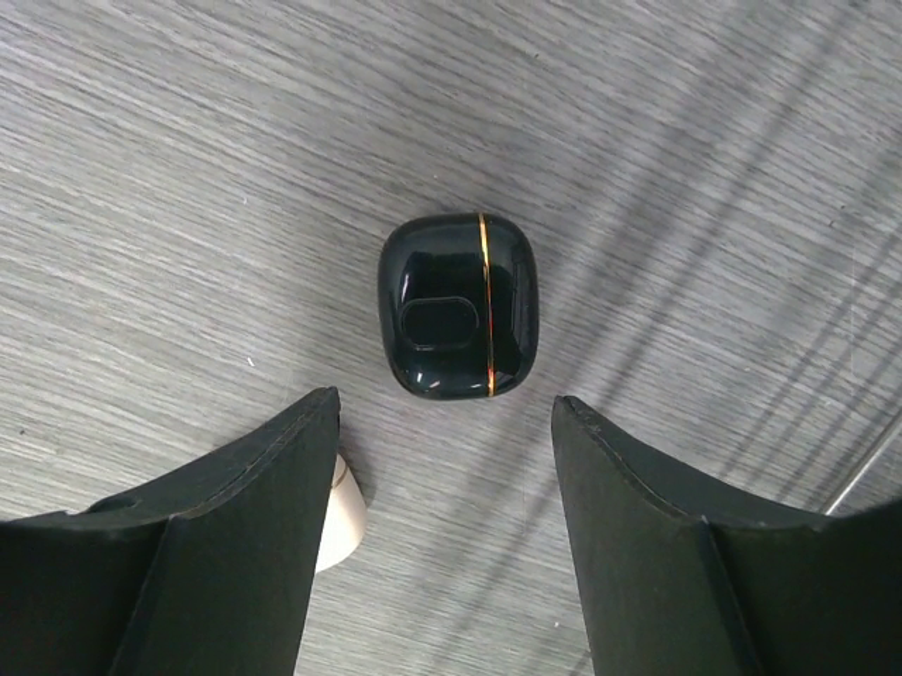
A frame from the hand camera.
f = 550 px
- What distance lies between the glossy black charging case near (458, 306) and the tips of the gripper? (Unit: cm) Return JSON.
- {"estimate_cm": 3}
